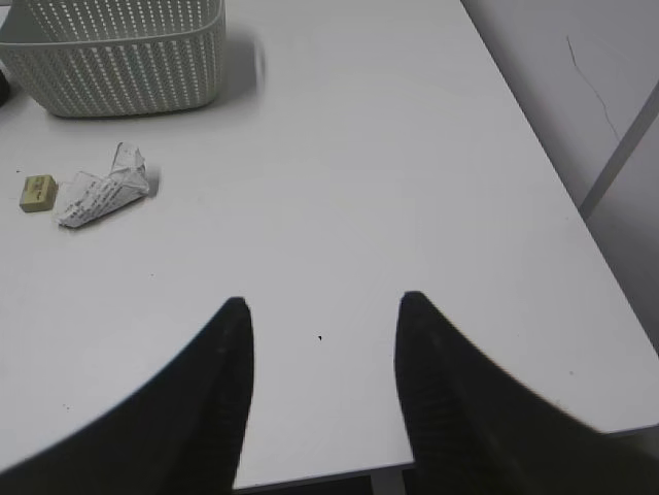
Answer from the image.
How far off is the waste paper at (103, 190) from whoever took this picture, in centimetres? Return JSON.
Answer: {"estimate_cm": 41.5}
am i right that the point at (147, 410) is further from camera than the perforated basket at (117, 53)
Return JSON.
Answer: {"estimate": false}
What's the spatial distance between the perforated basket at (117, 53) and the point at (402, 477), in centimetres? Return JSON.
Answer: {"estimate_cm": 39.3}
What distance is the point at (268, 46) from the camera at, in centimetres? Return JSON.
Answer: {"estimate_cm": 57.1}
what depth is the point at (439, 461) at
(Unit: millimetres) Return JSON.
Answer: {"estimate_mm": 88}
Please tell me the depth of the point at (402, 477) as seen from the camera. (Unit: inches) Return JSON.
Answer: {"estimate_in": 12.2}
